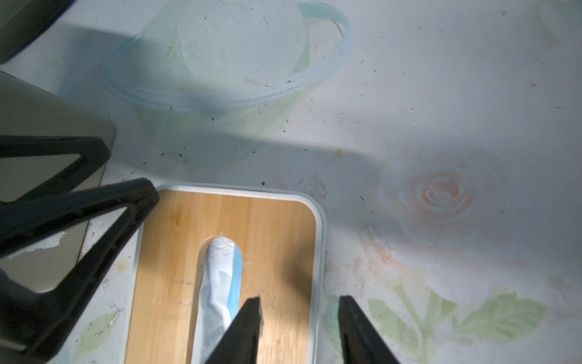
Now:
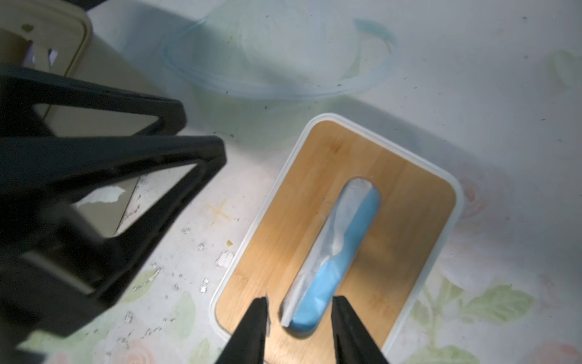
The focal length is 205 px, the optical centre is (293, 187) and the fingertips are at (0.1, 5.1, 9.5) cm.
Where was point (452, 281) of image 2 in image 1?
[442, 295]
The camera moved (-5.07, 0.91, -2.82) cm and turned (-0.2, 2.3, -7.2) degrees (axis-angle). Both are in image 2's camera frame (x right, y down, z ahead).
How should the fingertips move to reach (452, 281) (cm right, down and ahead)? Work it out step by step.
In image 1: (442, 295)
Lens distortion: small
Corrected for the turn = (442, 295) rotated by (0.2, -2.3, 7.2) degrees = (415, 308)
Shift in x = 415 - 452 = -37 px
Pixels from centre = 415 - 293 = 122 px
Depth = (focal length * move right - pixels from centre * move ahead) / shift = (205 * (-5.07) - 122 * (-2.82)) / (-37) = (-1039.35 - (-344.04)) / (-37) = -695.31 / (-37) = 18.8 cm
Right of the camera ~ 14.7 cm
Down from the camera ~ 8.0 cm
Offset = (right, down, depth) - fingertips = (14.7, 8.0, 18.8) - (0.1, 5.1, 9.5) = (14.6, 2.9, 9.3) cm
Between the fingers? no
